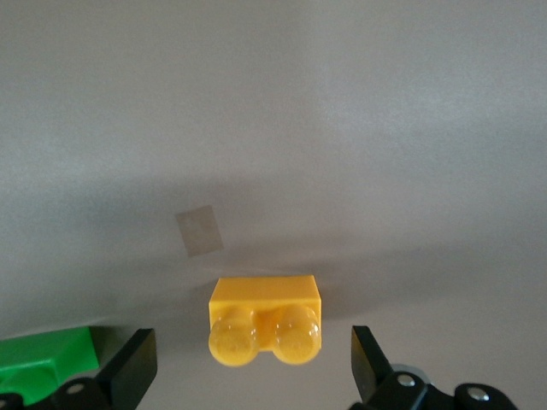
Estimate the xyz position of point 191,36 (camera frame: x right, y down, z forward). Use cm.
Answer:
(-5.0, -10.2, 19.5)

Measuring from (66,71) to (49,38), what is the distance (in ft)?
0.066

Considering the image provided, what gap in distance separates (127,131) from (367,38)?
156mm

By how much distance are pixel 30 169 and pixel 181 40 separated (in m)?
0.122

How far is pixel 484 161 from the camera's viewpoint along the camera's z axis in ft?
0.691

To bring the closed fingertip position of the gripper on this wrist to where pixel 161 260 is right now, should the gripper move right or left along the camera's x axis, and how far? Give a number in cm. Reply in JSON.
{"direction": "left", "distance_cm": 6.4}

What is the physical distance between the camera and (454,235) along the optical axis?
0.217 metres

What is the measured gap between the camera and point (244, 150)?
205 mm

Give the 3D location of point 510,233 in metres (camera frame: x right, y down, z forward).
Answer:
(0.156, 0.017, 0.218)

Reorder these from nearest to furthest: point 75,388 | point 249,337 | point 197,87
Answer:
point 75,388 < point 249,337 < point 197,87

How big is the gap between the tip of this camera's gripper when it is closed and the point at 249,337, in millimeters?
5

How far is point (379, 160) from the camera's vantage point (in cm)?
20.9

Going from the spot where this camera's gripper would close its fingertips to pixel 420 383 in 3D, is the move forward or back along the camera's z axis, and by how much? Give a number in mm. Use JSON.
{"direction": "back", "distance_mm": 62}

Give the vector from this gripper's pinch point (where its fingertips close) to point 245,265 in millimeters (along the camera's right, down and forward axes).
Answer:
(-10, -25, 52)

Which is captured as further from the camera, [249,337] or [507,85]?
[507,85]

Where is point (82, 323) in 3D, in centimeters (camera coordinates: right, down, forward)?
(-12.9, 7.6, 21.8)

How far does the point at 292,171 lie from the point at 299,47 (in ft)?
0.243

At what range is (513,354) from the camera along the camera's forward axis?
23.0 cm

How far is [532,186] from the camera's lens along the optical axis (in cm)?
21.4

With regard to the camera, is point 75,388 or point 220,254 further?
point 220,254

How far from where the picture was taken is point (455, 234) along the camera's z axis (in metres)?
0.217

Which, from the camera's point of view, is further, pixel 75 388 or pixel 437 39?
pixel 437 39

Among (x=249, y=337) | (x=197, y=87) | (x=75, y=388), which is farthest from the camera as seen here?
(x=197, y=87)

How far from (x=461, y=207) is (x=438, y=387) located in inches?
5.05

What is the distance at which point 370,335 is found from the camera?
0.138 metres

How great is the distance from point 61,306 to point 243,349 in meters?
0.134

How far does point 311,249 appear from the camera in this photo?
0.708ft
